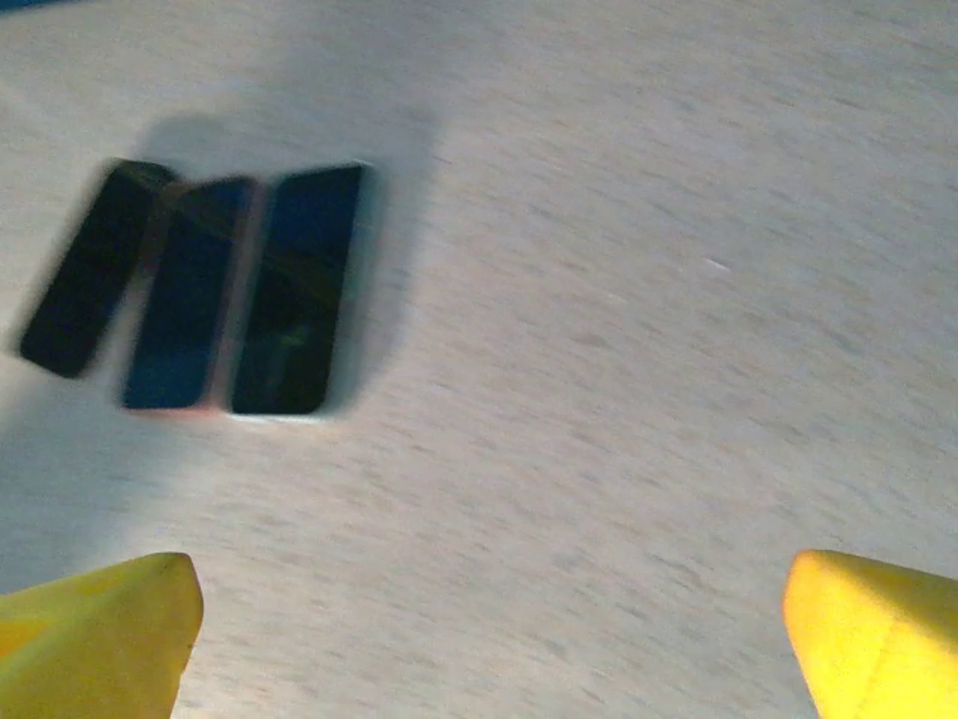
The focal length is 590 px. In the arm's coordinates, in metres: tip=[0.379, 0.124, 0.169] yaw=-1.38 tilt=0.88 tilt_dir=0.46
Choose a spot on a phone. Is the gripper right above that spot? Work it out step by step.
Phone: at (78, 306)
Going straight down, the gripper lands at: (609, 593)
Error right in the picture ~ -0.321 m
Error up in the picture ~ 0.173 m
Picture right, in the arm's axes = (cos(yaw), sin(yaw)) = (cos(-1.38), sin(-1.38)) = (0.190, -0.982)
Picture up, in the arm's axes = (-sin(yaw), cos(yaw)) = (0.982, 0.190)
Move = error right * picture right + error up * picture up = -0.321 * (0.190, -0.982) + 0.173 * (0.982, 0.190) = (0.109, 0.348) m
New position = tip + move = (0.379, 0.124) + (0.109, 0.348) = (0.488, 0.472) m
Length of the move = sqrt(0.109**2 + 0.348**2) = 0.365 m
Lined up (within 0.02 m)? 0.365 >= 0.02, so no
